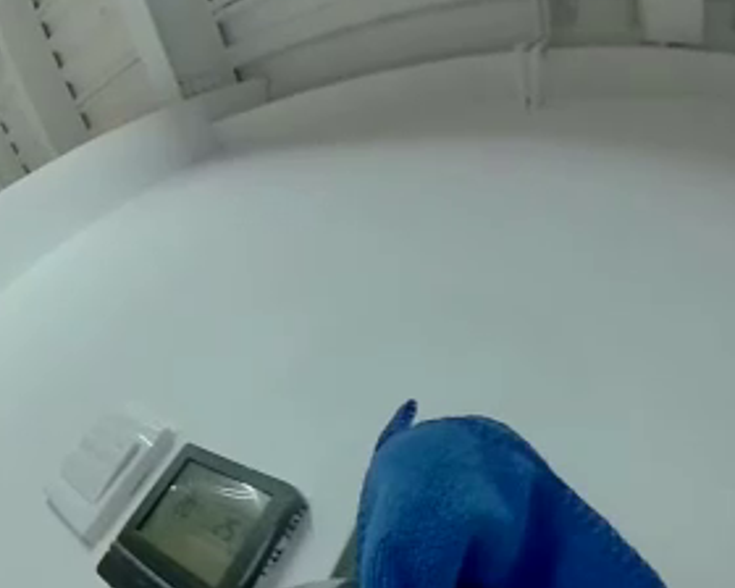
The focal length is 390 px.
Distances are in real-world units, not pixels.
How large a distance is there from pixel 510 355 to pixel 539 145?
491mm

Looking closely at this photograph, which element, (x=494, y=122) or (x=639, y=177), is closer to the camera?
(x=639, y=177)

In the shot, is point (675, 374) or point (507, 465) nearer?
point (507, 465)

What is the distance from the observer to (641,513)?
11.4 centimetres

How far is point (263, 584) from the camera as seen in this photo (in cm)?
13.7

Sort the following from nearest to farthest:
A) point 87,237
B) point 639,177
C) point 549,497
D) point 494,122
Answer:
point 549,497, point 639,177, point 494,122, point 87,237

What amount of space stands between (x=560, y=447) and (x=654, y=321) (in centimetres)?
11.6

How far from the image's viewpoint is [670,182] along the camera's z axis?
1.275ft

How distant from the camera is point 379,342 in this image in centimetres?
26.4

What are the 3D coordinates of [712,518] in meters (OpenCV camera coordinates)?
(0.131, 0.079, 0.100)

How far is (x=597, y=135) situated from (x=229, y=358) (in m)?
0.640

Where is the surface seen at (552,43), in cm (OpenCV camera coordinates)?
(58.5, -87.8, 120.6)

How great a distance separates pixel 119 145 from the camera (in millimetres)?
1399

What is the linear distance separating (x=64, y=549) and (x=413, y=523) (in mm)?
241

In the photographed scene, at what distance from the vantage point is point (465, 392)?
201 millimetres

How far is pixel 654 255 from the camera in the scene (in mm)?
267

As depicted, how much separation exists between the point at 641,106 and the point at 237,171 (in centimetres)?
97.1

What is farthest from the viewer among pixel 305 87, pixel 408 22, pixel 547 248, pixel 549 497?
pixel 305 87

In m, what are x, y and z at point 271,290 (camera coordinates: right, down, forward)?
(-0.091, -0.005, 0.382)

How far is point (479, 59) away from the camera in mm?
1065

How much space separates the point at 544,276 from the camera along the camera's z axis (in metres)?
0.280

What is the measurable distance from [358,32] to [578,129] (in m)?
1.309

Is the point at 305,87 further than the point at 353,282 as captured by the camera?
Yes
